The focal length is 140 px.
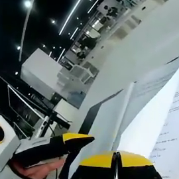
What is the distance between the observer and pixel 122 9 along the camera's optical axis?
180.25 inches

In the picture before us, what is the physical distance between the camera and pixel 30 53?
15.846 ft

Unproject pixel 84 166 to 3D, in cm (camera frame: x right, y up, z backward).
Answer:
(-0.5, -5.0, -8.2)

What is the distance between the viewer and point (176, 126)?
15.9 centimetres

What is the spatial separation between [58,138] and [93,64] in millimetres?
2955

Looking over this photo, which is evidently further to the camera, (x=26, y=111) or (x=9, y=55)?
(x=9, y=55)

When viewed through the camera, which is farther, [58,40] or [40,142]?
[58,40]

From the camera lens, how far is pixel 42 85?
4.574 meters

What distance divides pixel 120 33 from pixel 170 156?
304.6cm

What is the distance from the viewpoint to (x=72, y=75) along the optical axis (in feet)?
12.300

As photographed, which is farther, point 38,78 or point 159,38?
point 38,78

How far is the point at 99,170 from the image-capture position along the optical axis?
7.8 cm

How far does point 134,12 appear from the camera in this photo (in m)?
1.991

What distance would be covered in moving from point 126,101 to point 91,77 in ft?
10.165

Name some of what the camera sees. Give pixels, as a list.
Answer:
- paper [161, 122]

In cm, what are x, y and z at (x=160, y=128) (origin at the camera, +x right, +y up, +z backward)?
(10.2, -5.7, -18.0)

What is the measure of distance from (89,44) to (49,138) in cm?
497.3

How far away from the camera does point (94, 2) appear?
4841 millimetres
